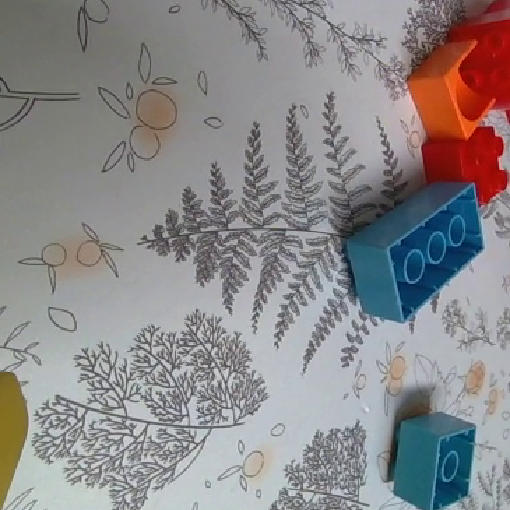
A scan reads the image's pixels row by row starting from the bottom. Which does it reach first, the blue lego at (422,242) or the orange curved lego at (450,108)?
(a) the blue lego
(b) the orange curved lego
a
Fill the blank with right or left so the sentence is correct for the camera view: 'The gripper is not to the ___ of the blue lego at (422,242).'
(a) right
(b) left
a
Is there more horizontal room between the orange curved lego at (450,108) and the right edge of the photo than between it and the left edge?
(a) yes
(b) no
b
Cutting the print down the middle and keeping only the left piece, would you still have most of the orange curved lego at (450,108)?
(a) no
(b) yes
a
